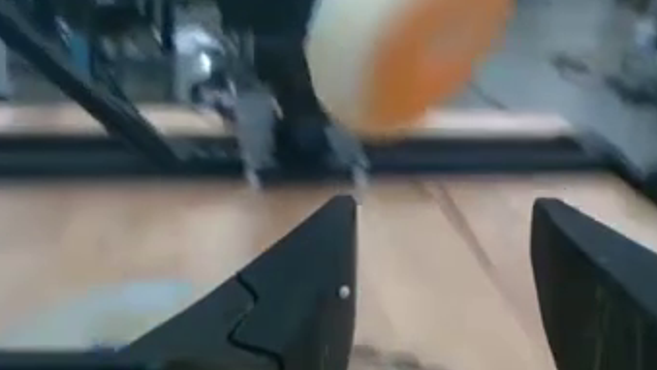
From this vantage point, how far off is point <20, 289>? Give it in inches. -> That's 18.4 inches.
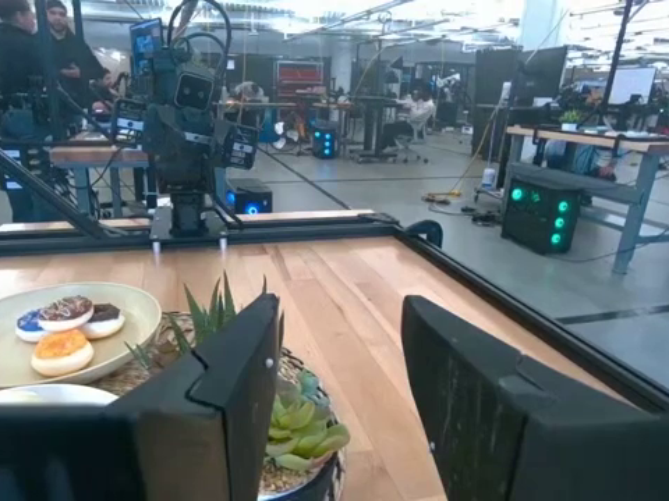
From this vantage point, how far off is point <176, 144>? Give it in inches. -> That's 21.0 inches.
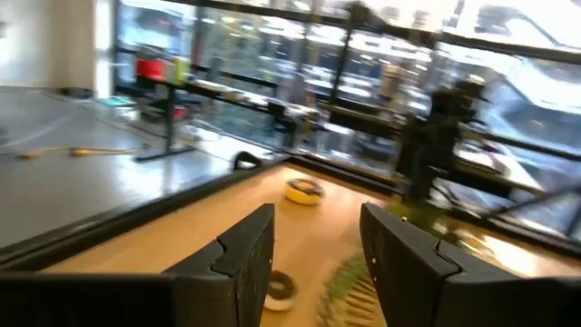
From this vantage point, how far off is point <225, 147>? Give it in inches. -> That's 158.4 inches.
